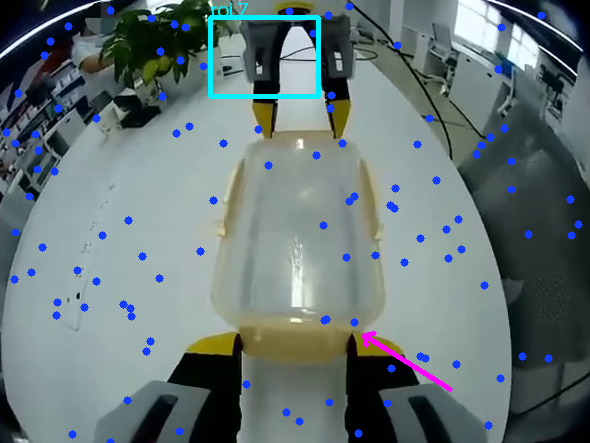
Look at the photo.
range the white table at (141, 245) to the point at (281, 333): 234 millimeters
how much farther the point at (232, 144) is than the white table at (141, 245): 91 millimeters
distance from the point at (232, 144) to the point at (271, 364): 306 millimeters
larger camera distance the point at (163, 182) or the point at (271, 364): the point at (163, 182)
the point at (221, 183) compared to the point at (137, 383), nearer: the point at (137, 383)
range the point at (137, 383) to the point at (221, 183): 272 millimeters
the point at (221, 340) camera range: 92 millimeters
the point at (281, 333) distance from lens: 107 millimeters
